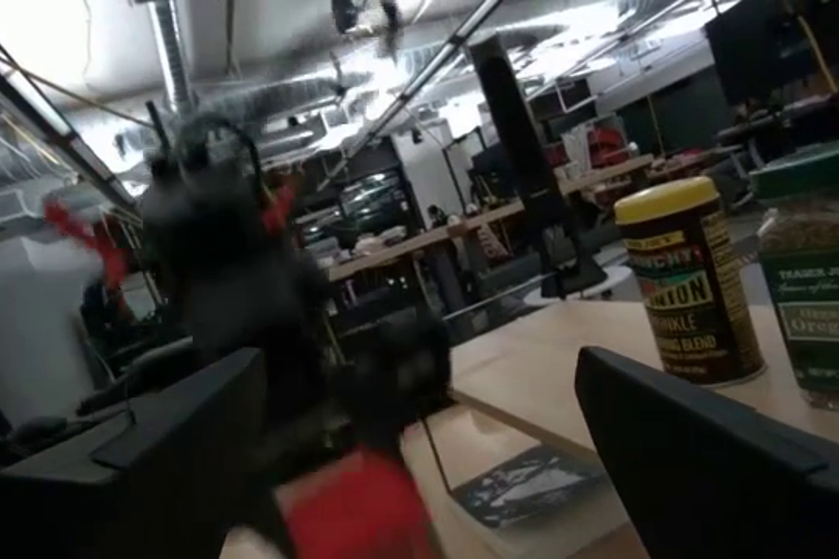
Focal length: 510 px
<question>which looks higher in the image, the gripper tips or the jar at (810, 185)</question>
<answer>The jar at (810, 185).</answer>
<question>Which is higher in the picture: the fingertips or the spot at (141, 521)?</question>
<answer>The fingertips.</answer>
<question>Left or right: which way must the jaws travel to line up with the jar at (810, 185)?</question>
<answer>Right.</answer>
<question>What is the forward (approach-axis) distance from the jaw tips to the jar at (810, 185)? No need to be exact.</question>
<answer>0.10 m.</answer>
